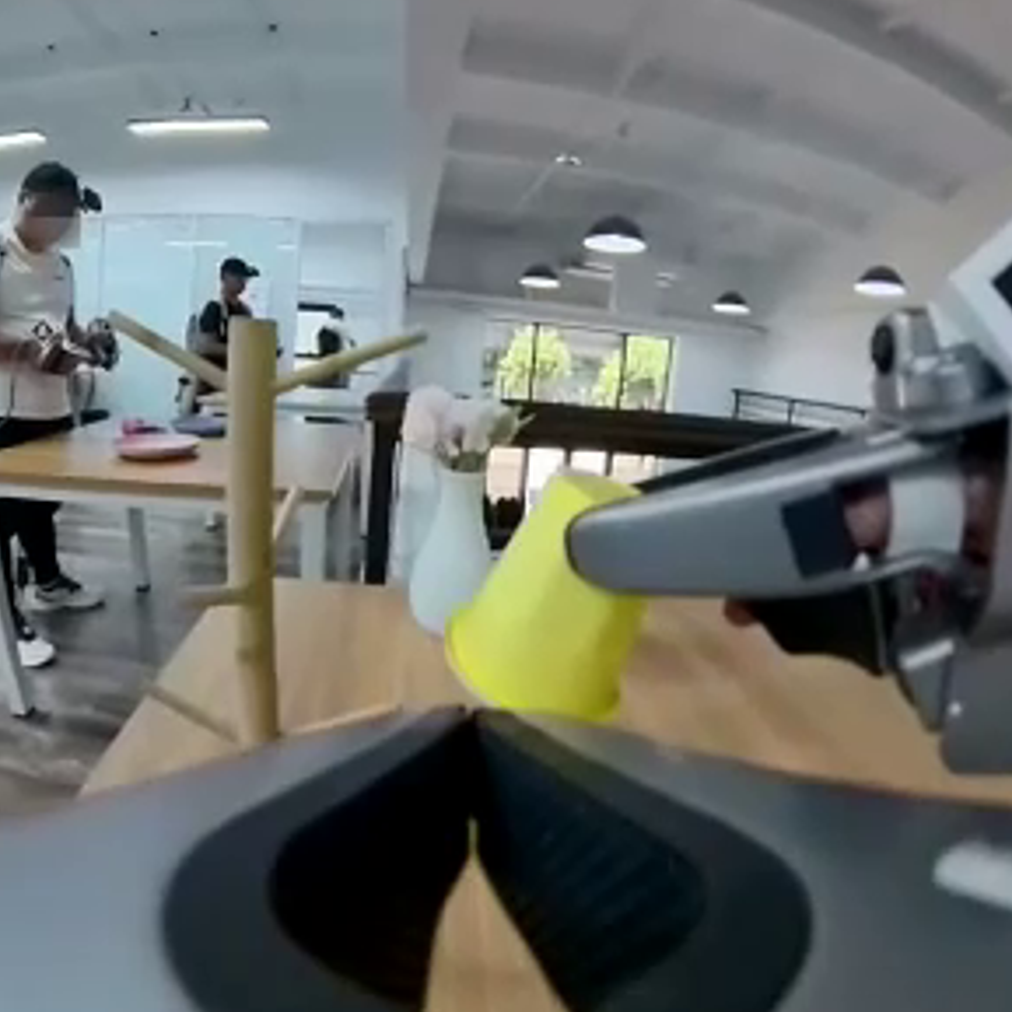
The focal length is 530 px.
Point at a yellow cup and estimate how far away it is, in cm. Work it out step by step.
Position in the image: (541, 639)
Edges: (491, 573), (638, 620)
Apparent size = sqrt((638 - 491)^2 + (620 - 573)^2) = 154 px
Real size: about 5.3 cm
Depth = focal length * real size / apparent size = 530 * 5.3 / 154 = 18.2 cm
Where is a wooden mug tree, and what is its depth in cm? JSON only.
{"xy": [253, 527], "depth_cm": 22.6}
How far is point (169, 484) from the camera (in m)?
1.114
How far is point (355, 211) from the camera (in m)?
4.908
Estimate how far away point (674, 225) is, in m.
5.763
